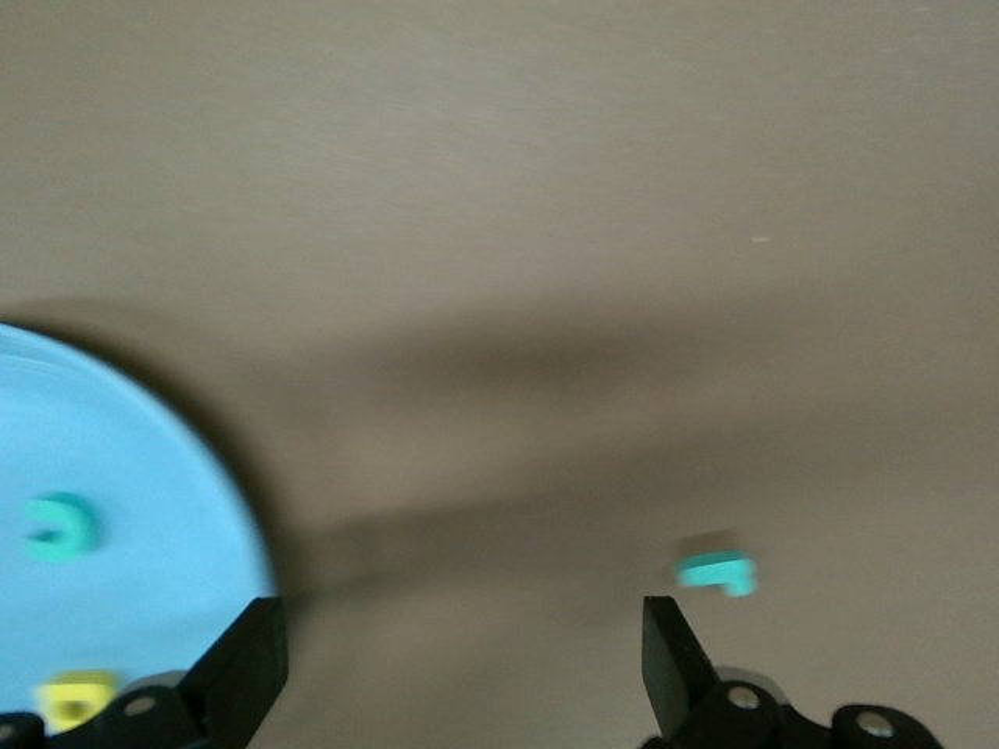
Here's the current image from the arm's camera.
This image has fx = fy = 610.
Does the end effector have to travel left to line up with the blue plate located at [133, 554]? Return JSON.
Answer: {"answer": true}
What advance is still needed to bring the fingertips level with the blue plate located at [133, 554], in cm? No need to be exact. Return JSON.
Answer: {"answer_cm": 6}
